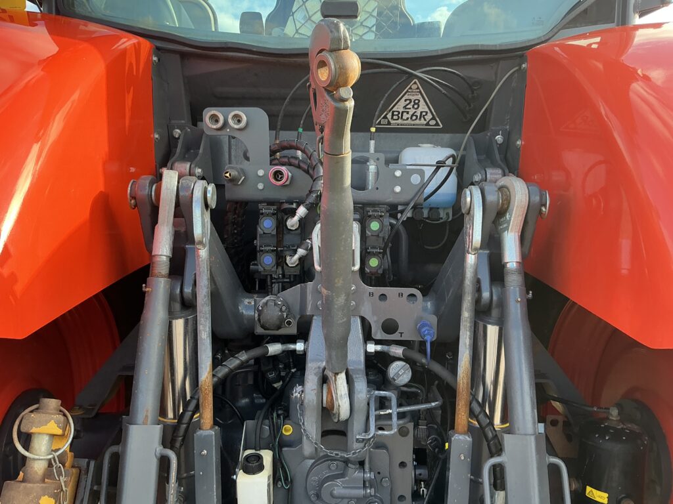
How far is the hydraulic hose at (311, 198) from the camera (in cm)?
122.0
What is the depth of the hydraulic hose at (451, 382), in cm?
113.0
